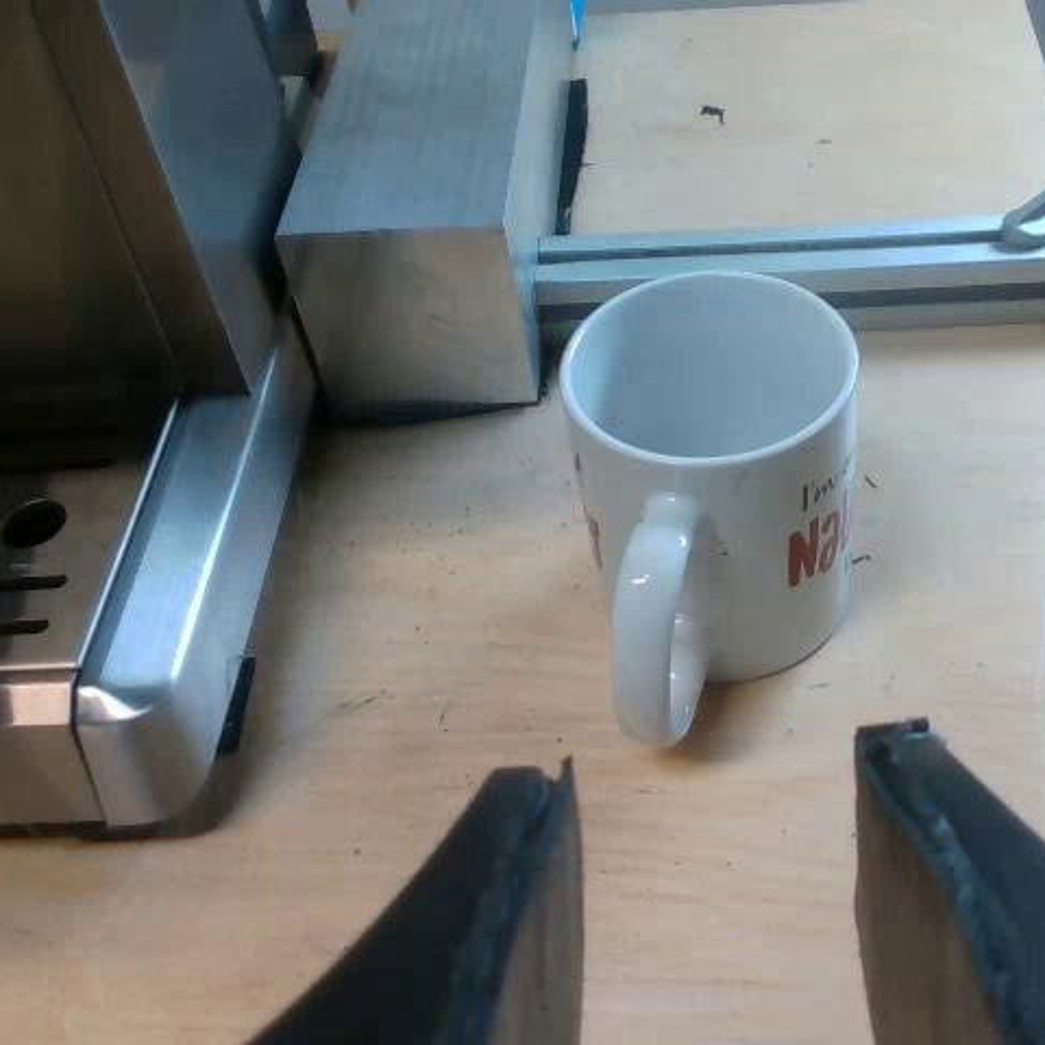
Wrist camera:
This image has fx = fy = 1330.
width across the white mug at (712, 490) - 3.0 in.
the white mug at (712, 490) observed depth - 13.4 in.
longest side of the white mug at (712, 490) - 4.7 in.
